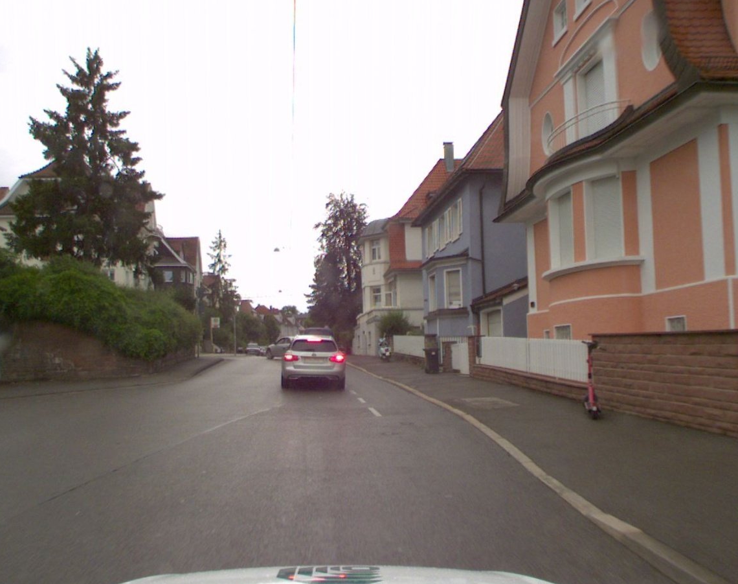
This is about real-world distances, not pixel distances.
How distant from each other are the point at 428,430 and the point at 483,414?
1708mm

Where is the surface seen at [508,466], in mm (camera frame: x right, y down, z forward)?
(1534, 1920, 7041)

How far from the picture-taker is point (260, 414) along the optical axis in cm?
1155

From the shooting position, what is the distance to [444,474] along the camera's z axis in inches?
258

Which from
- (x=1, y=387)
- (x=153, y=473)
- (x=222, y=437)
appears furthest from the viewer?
(x=1, y=387)

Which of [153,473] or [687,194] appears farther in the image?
[687,194]

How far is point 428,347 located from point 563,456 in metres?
15.3

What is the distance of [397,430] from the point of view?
963 centimetres

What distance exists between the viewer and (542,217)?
1929cm

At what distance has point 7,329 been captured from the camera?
21.5m

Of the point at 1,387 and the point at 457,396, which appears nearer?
the point at 457,396

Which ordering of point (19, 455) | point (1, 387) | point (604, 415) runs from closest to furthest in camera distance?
point (19, 455), point (604, 415), point (1, 387)

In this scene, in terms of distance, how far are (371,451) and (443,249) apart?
23.6 metres

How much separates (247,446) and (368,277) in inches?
1437

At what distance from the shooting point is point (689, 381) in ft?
30.3

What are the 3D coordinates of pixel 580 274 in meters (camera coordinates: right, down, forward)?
(4.82, -0.37, 15.01)

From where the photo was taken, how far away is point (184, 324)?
25447mm

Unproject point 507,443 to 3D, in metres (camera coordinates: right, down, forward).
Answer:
(1.78, 1.96, 8.26)

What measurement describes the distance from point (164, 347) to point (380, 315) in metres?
19.8

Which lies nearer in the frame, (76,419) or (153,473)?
(153,473)

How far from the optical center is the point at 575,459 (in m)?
7.12

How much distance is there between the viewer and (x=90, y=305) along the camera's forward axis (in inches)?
835

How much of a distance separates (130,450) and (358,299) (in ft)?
148
